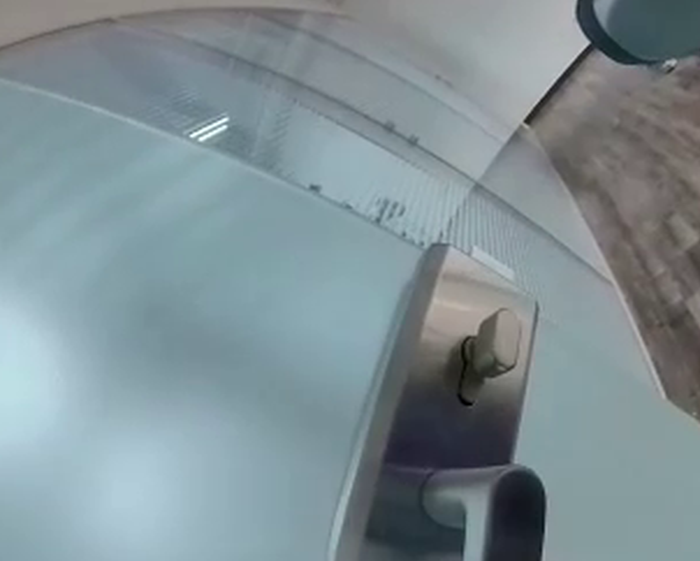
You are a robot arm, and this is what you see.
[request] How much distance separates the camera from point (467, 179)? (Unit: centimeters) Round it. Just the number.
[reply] 133
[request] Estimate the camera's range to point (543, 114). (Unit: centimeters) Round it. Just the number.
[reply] 383
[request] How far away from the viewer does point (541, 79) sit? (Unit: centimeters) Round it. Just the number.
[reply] 367
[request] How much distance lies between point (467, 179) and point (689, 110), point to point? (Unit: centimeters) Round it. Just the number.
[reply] 148
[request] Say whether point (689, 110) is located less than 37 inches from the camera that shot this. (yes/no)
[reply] no
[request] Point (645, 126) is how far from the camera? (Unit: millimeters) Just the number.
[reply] 1728
